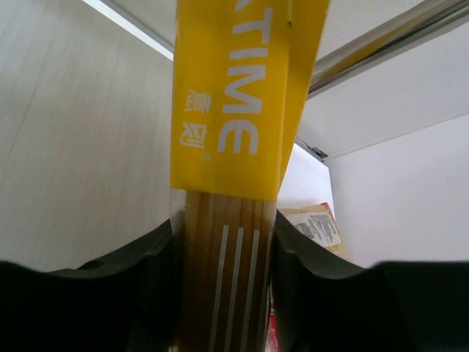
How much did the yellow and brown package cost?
Can't tell from the photo.
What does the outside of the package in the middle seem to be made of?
It seems to be made of thin, shiny plastic.
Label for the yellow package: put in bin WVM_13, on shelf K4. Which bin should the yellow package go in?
Bin WVM_13.
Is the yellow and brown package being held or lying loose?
It is being held between the dark fingers of the gripper.
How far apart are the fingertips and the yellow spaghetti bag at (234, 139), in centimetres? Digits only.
5.7
